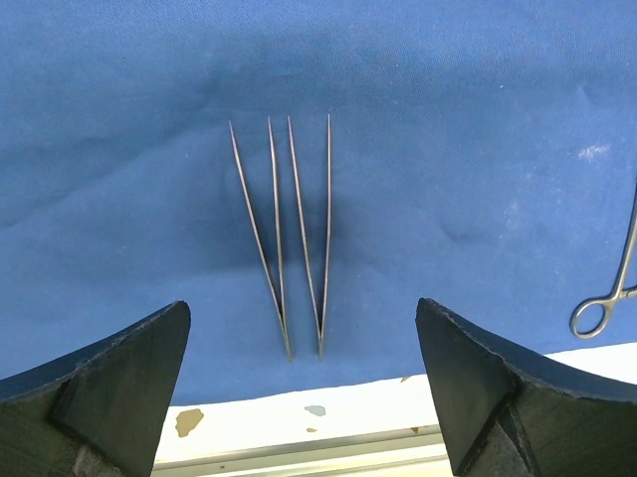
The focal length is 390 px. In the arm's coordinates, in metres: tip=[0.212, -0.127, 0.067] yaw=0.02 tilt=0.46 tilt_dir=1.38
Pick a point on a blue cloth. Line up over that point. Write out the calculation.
Blue cloth: pixel (485, 114)
Going straight down, the gripper lands at: (297, 251)
Offset right in the image ≈ 0.087 m
Offset up in the image ≈ 0.065 m
Image right, in the arm's axes = (cos(yaw), sin(yaw)) = (cos(0.02), sin(0.02)) = (1.000, 0.020)
Image up, in the arm's axes = (-sin(yaw), cos(yaw)) = (-0.020, 1.000)
Move = offset right × image right + offset up × image up = 0.087 × (1.000, 0.020) + 0.065 × (-0.020, 1.000) = (0.086, 0.067) m
New position = tip + move = (0.212, -0.127) + (0.086, 0.067) = (0.298, -0.060) m
Length of the move = √(0.086² + 0.067²) = 0.109 m
Lined up before moving (within 0.02 m)? 0.109 ≥ 0.02, so no
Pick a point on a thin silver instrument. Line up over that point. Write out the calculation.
Thin silver instrument: pixel (620, 293)
Going straight down, the gripper lands at: (297, 251)
Offset right in the image ≈ 0.196 m
Offset up in the image ≈ -0.039 m
Image right, in the arm's axes = (cos(yaw), sin(yaw)) = (cos(0.02), sin(0.02)) = (1.000, 0.020)
Image up, in the arm's axes = (-sin(yaw), cos(yaw)) = (-0.020, 1.000)
Move = offset right × image right + offset up × image up = 0.196 × (1.000, 0.020) + (-0.039) × (-0.020, 1.000) = (0.197, -0.035) m
New position = tip + move = (0.212, -0.127) + (0.197, -0.035) = (0.409, -0.162) m
Length of the move = √(0.197² + (-0.035)²) = 0.200 m
Lined up before moving (within 0.02 m)? 0.200 ≥ 0.02, so no
